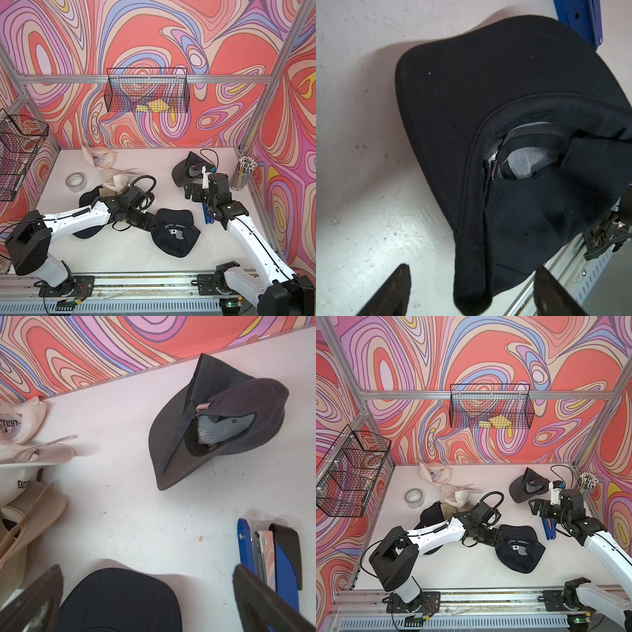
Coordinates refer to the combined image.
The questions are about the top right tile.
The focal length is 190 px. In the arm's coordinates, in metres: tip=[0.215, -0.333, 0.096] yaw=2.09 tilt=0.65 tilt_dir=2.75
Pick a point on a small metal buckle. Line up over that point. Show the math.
Small metal buckle: at (494, 168)
Going straight down, the gripper lands at: (469, 274)
Error right in the picture ≈ 0.049 m
Error up in the picture ≈ 0.045 m
Picture right, in the arm's axes = (cos(yaw), sin(yaw)) = (cos(2.09), sin(2.09)) = (-0.496, 0.868)
Picture up, in the arm's axes = (-sin(yaw), cos(yaw)) = (-0.868, -0.496)
Move = error right · picture right + error up · picture up = 0.049 · (-0.496, 0.868) + 0.045 · (-0.868, -0.496) = (-0.063, 0.020) m
Target = tip + move = (0.215, -0.333) + (-0.063, 0.020) = (0.152, -0.313) m
Distance to move = √((-0.063)² + 0.020²) = 0.066 m
Lined up before moving (within 0.02 m)? 0.066 ≥ 0.02, so no
